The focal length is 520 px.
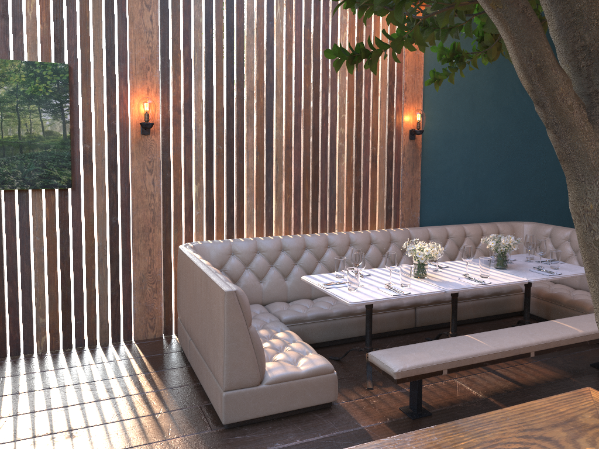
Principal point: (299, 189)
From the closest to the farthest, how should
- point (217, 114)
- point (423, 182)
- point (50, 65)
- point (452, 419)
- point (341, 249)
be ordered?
point (452, 419) < point (50, 65) < point (217, 114) < point (341, 249) < point (423, 182)

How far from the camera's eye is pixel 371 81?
209 inches

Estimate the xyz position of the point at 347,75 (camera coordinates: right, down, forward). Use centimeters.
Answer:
(48, -114, 517)

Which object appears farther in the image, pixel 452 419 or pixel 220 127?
pixel 220 127

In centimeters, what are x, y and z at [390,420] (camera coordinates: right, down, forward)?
(57, 144, 322)

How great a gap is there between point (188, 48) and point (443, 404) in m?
3.46

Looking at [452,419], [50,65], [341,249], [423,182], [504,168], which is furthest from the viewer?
[504,168]

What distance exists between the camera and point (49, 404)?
3.39 m

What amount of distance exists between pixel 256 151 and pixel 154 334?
1887 mm

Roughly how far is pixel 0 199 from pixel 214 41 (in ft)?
7.18

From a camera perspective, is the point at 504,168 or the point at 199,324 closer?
the point at 199,324

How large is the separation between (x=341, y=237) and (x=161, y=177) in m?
1.79

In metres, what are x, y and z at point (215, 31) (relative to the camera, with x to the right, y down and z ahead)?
(-0.75, -1.41, 4.61)

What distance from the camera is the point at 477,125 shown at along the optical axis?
5928mm

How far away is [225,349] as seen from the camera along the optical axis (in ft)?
9.95

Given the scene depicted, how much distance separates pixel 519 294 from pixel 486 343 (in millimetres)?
2048

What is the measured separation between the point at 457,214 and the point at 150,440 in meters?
4.13

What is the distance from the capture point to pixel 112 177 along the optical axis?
4.35 metres

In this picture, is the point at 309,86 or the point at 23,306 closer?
the point at 23,306

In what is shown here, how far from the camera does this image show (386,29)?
209 inches

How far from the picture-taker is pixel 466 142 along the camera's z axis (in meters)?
5.88

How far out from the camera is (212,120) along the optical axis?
4.66 meters

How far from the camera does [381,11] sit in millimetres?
934
